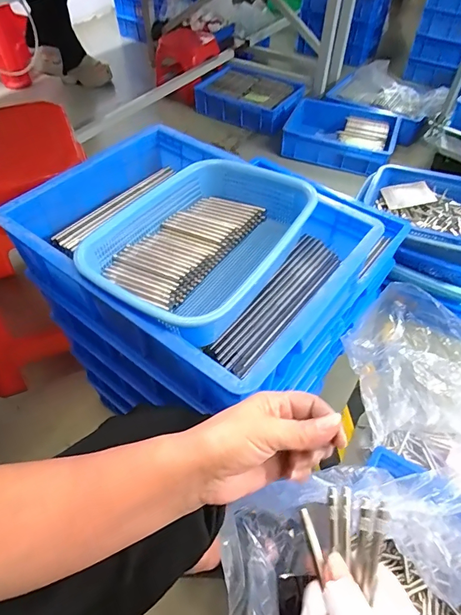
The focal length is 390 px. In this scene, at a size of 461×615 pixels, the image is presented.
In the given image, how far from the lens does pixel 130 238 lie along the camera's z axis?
0.510m

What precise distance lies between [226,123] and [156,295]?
146.2cm

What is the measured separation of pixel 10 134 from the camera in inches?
30.23

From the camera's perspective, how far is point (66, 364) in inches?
34.90

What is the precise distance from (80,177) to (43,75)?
153.8 cm

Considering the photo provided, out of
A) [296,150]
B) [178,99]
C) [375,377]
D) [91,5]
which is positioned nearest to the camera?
[375,377]

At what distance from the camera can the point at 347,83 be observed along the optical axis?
1.699 m

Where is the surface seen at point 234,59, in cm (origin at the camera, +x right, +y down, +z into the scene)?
(2.0, -116.9, 185.0)

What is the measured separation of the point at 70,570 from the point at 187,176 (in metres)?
0.477

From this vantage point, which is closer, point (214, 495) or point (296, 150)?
point (214, 495)

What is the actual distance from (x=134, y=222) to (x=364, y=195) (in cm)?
69.9

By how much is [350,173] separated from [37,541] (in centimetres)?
149.5

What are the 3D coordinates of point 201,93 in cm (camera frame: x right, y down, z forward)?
(-12.6, -92.3, 168.8)

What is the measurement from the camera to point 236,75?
1.781 m

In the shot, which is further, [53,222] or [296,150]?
[296,150]

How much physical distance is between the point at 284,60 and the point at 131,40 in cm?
92.8

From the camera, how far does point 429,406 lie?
82.5cm

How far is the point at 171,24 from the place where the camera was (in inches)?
74.76

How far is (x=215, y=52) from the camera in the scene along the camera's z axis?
5.851 ft

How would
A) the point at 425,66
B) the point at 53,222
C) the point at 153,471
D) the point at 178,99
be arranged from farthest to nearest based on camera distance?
1. the point at 425,66
2. the point at 178,99
3. the point at 53,222
4. the point at 153,471

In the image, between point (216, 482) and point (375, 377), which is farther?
point (375, 377)

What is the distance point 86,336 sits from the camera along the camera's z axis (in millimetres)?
599

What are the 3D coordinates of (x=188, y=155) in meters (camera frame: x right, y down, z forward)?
(-0.069, -0.248, 0.641)
